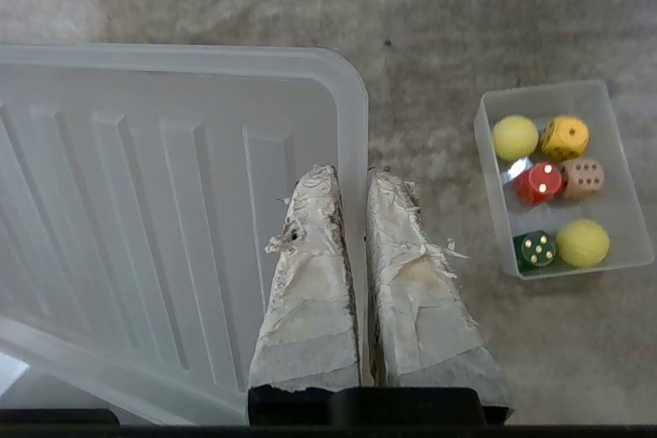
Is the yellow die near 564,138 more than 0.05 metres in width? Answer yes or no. yes
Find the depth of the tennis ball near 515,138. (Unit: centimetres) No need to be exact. 62 centimetres
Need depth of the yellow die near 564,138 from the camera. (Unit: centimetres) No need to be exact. 62 centimetres
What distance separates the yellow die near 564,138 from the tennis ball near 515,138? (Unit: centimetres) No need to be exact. 7 centimetres
